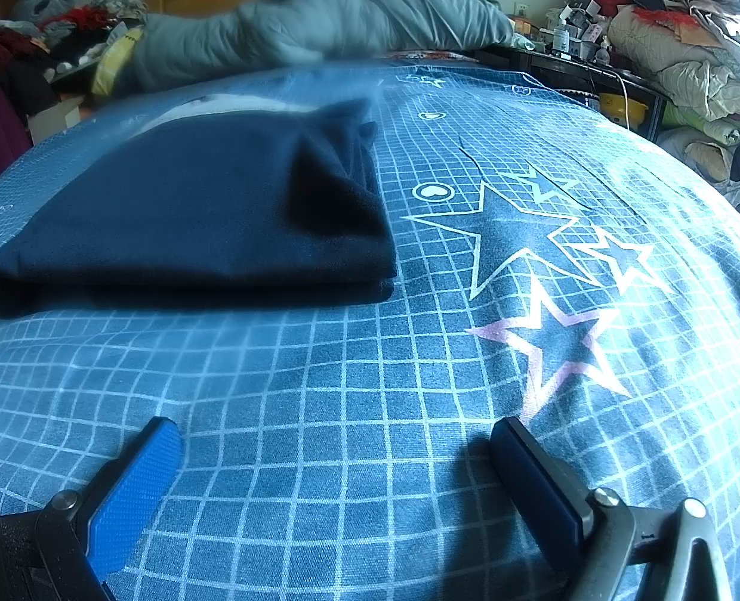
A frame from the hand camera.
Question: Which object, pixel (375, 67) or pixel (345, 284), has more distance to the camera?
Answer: pixel (375, 67)

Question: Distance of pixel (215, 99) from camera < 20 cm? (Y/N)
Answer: N

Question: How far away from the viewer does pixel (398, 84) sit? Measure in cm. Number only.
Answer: 58.9

